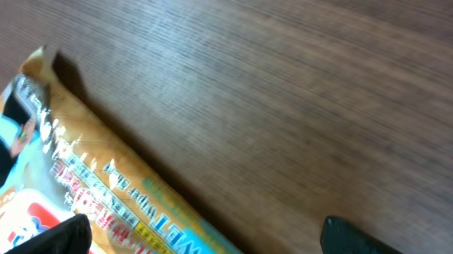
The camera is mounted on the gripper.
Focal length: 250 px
how far up or down should you move the gripper, in its own frame, to line up on the packet? Answer: Up 1.3 centimetres.
How far does the hand have to reach forward to get level with the packet? Answer: 2.0 centimetres.
To center the gripper on the packet, go left or right? Answer: Left.
